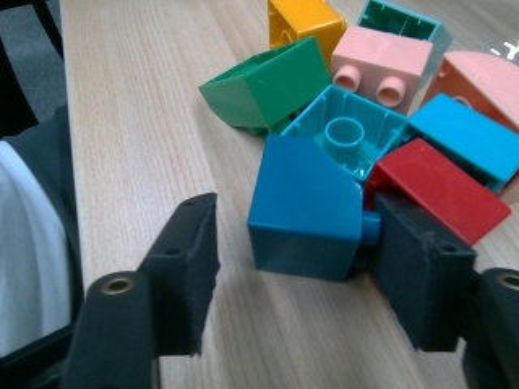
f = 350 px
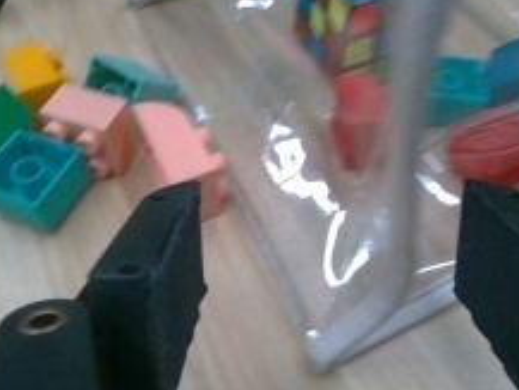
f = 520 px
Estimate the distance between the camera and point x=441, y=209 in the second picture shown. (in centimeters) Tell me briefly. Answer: Roughly 23 cm from the viewpoint.
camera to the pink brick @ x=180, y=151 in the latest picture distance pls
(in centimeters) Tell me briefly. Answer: Maybe 21 cm.
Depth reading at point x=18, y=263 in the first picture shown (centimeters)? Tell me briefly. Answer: Looks like 16 cm.
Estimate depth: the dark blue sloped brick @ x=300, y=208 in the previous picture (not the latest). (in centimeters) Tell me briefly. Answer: 8 cm, roughly.
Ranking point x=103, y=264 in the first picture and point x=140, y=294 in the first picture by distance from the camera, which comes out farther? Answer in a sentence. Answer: Point x=103, y=264 in the first picture is further away.
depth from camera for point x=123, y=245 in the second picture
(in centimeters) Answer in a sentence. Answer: Point x=123, y=245 in the second picture sits about 8 cm away.
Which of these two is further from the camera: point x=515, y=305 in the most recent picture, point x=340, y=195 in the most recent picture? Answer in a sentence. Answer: Point x=340, y=195 in the most recent picture is deeper.
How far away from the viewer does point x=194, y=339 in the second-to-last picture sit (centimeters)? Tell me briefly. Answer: About 7 cm from the camera.
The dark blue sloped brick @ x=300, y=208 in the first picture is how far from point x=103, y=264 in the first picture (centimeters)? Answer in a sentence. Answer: It comes to 8 cm.
